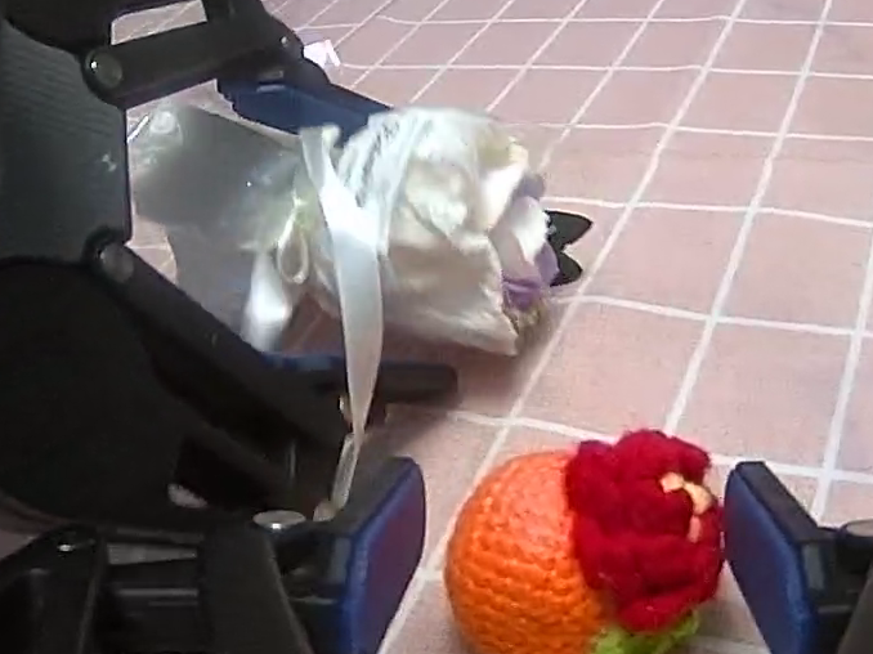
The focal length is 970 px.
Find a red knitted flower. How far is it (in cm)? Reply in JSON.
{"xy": [644, 519], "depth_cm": 15.0}
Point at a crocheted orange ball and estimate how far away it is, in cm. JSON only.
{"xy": [523, 600], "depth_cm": 15.4}
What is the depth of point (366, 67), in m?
0.423
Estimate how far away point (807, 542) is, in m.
0.115
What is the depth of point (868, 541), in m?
0.110
